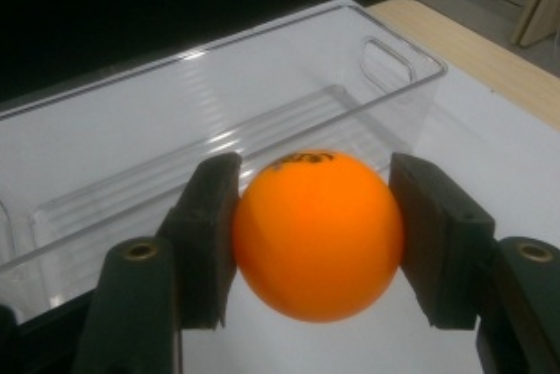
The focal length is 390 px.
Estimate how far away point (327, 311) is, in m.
0.08
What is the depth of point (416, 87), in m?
0.22
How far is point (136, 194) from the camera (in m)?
0.26
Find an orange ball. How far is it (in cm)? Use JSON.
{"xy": [318, 221], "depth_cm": 7.4}
